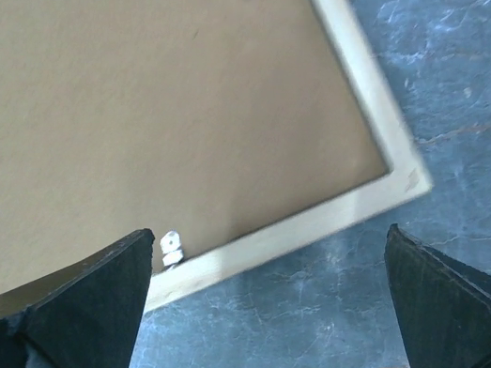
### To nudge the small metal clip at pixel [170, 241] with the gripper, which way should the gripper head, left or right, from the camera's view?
left

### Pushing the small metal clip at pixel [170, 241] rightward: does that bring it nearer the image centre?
yes

